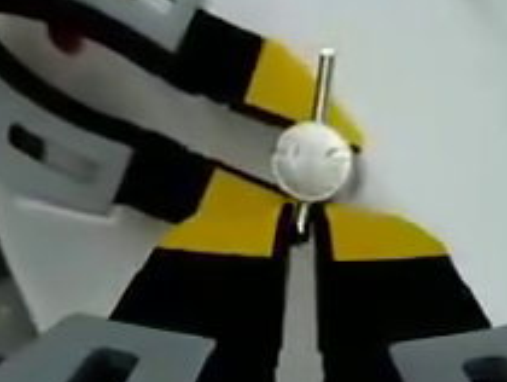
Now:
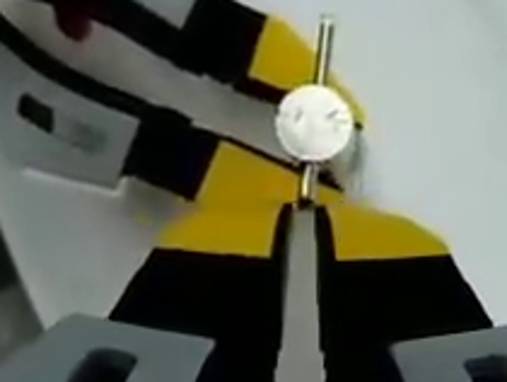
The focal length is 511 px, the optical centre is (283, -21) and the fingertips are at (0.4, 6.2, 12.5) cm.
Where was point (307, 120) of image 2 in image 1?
[305, 158]
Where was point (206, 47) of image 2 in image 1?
[201, 70]
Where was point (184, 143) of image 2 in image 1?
[179, 170]
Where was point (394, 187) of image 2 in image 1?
[394, 189]
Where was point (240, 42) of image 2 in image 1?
[236, 66]
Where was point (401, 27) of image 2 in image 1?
[405, 41]
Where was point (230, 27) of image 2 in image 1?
[226, 51]
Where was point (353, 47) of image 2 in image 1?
[354, 63]
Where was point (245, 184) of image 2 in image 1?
[244, 194]
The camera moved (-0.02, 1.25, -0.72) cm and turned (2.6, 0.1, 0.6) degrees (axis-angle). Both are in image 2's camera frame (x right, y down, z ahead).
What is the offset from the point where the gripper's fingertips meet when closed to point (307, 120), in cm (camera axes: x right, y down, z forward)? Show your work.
In image 1: (305, 158)
Lens distortion: small
Without the rotation = (305, 158) rotated by (-2.6, -0.1, -0.6) degrees = (307, 184)
Shift in y = 184 - 120 = 64 px
Pixels from centre = 184 - (-21) = 205 px
Depth = (focal length * move down - pixels from centre * move ahead) / shift = (511 * 1.25 - 205 * (-0.72)) / 64 = (638.75 - (-147.6)) / 64 = 786.35 / 64 = 12.3 cm
Right of the camera = (x - centre x) * depth / focal length = (307 - 283) * 12.3 / 511 = 0.6 cm
Down from the camera = (y - centre y) * depth / focal length = (120 - (-21)) * 12.3 / 511 = 3.4 cm
Offset = (right, down, depth) - fingertips = (0.6, 3.4, 12.3) - (0.4, 6.2, 12.5) = (0.2, -2.8, -0.2) cm
Between the fingers? no
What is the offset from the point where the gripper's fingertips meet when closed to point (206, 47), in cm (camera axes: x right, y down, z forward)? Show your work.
In image 1: (201, 70)
Lens distortion: small
Without the rotation = (201, 70) rotated by (-2.6, -0.1, -0.6) degrees = (200, 95)
Shift in y = 95 - 47 = 48 px
Pixels from centre = 95 - (-21) = 116 px
Depth = (focal length * move down - pixels from centre * move ahead) / shift = (511 * 1.25 - 116 * (-0.72)) / 48 = (638.75 - (-83.52)) / 48 = 722.27 / 48 = 15.0 cm
Right of the camera = (x - centre x) * depth / focal length = (206 - 283) * 15.0 / 511 = -2.3 cm
Down from the camera = (y - centre y) * depth / focal length = (47 - (-21)) * 15.0 / 511 = 2.0 cm
Offset = (right, down, depth) - fingertips = (-2.3, 2.0, 15.0) - (0.4, 6.2, 12.5) = (-2.7, -4.2, 2.5) cm
Between the fingers? no
